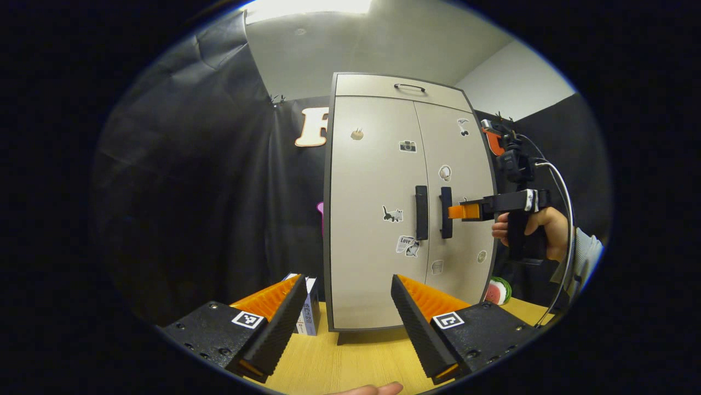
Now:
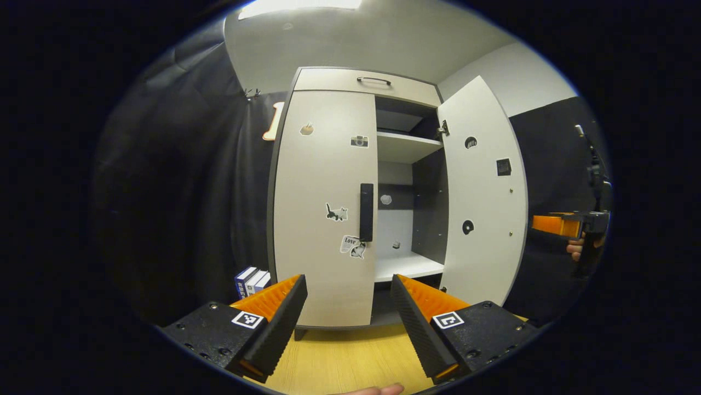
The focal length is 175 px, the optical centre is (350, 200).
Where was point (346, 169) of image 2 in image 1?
[399, 173]
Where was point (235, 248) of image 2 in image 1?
[269, 255]
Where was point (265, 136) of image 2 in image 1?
[298, 142]
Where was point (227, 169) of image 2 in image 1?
[259, 174]
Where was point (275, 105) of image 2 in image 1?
[303, 111]
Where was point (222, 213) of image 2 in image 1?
[256, 219]
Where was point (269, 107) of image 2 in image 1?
[297, 113]
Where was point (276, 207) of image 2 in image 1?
[332, 210]
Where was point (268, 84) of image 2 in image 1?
[293, 90]
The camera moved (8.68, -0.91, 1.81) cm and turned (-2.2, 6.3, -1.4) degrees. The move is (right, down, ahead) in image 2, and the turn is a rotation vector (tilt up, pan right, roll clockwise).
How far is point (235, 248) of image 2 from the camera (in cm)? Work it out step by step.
Same point in image 1: (269, 255)
Lens distortion: too large to triangulate
Estimated depth ≈ 75.6 cm
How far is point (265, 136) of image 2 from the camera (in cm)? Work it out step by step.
Same point in image 1: (298, 142)
Lens distortion: too large to triangulate
Estimated depth ≈ 81.8 cm
